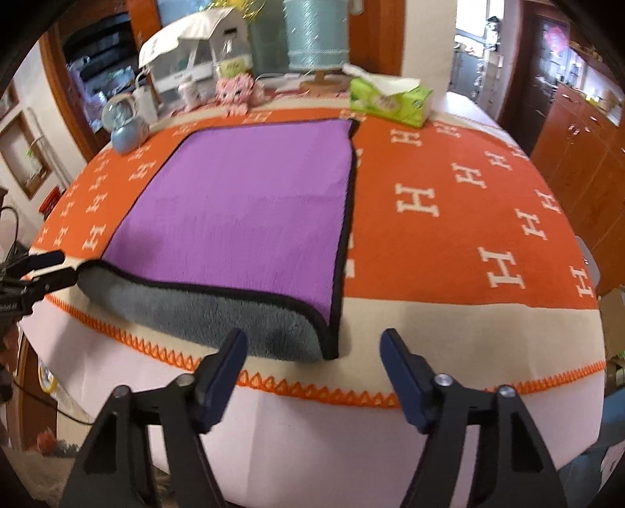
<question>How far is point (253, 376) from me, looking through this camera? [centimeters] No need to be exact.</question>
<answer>Seen from the camera, point (253, 376) lies at a depth of 15cm.</answer>
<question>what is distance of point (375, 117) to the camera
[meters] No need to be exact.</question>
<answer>The distance between the lens and point (375, 117) is 0.35m.</answer>
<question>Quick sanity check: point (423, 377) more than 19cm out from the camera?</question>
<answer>No</answer>
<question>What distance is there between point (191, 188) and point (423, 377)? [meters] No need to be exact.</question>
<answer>As the crow flies, point (191, 188) to point (423, 377) is 0.30m.</answer>
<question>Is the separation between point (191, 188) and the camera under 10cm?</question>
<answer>No</answer>
